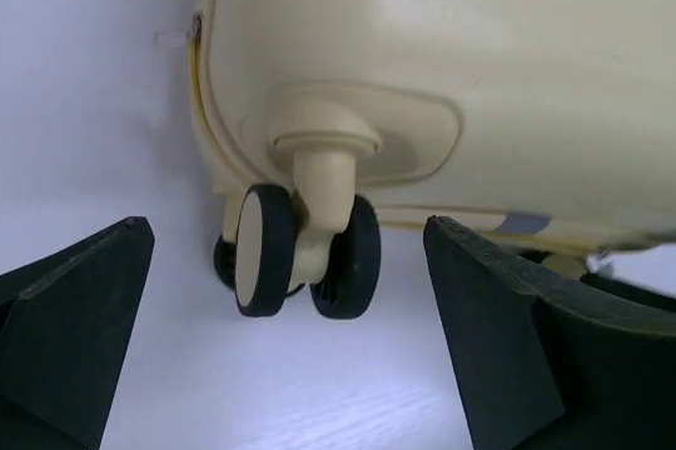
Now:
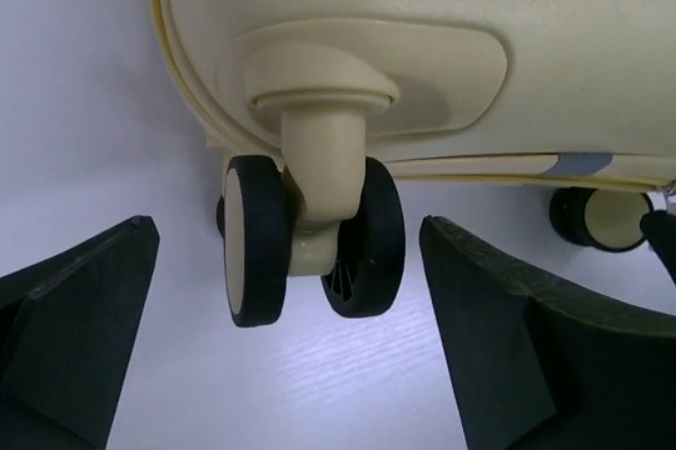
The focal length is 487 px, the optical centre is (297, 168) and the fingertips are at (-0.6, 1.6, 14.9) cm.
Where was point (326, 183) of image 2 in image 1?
[326, 202]
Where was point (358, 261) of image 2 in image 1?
[345, 269]
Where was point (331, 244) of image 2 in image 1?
[324, 255]
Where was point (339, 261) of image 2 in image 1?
[328, 273]
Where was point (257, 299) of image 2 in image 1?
[268, 287]
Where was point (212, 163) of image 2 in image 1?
[214, 208]
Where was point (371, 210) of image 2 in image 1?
[356, 228]
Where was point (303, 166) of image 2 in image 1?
[309, 190]
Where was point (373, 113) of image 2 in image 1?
[361, 157]
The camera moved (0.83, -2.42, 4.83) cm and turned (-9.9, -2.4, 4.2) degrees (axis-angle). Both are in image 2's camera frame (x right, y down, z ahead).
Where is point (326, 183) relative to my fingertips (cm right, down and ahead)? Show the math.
Same point in image 1: (326, 202)
Lens distortion: small
Corrected for the turn = (326, 202) rotated by (9.9, 2.4, -4.2) degrees = (346, 115)
Shift in y = 115 − 183 = -68 px
Pixels from centre = 115 − 168 = -53 px
Depth = (focal length × move down − pixels from centre × move ahead) ÷ shift = (487 × (-2.42) − (-53) × 4.83) ÷ (-68) = (-1178.54 − (-255.99)) ÷ (-68) = -922.55 ÷ (-68) = 13.6 cm
Right of the camera = (x − centre x) × depth ÷ focal length = (326 − 297) × 13.6 ÷ 487 = 0.8 cm
Down from the camera = (y − centre y) × depth ÷ focal length = (183 − 168) × 13.6 ÷ 487 = 0.4 cm
Offset = (right, down, depth) − fingertips = (0.8, 0.4, 13.6) − (-0.6, 1.6, 14.9) = (1.4, -1.2, -1.3) cm
Between the fingers? maybe
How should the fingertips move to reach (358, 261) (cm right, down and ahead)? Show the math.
Same point in image 1: (345, 269)
Lens distortion: small
Corrected for the turn = (345, 269) rotated by (9.9, 2.4, -4.2) degrees = (369, 179)
Shift in y = 179 − 261 = -82 px
Pixels from centre = 179 − 168 = 11 px
Depth = (focal length × move down − pixels from centre × move ahead) ÷ shift = (487 × (-2.42) − 11 × 4.83) ÷ (-82) = (-1178.54 − 53.13) ÷ (-82) = -1231.67 ÷ (-82) = 15.0 cm
Right of the camera = (x − centre x) × depth ÷ focal length = (358 − 297) × 15.0 ÷ 487 = 1.9 cm
Down from the camera = (y − centre y) × depth ÷ focal length = (261 − 168) × 15.0 ÷ 487 = 2.9 cm
Offset = (right, down, depth) − fingertips = (1.9, 2.9, 15.0) − (-0.6, 1.6, 14.9) = (2.5, 1.3, 0.1) cm
Between the fingers? maybe
